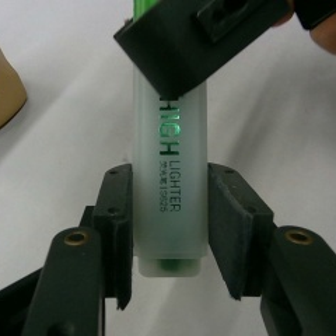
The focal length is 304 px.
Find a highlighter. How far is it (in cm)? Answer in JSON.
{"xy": [170, 183], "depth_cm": 8.0}
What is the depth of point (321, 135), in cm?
16.9
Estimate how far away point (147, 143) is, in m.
0.081
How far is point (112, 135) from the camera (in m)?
0.198
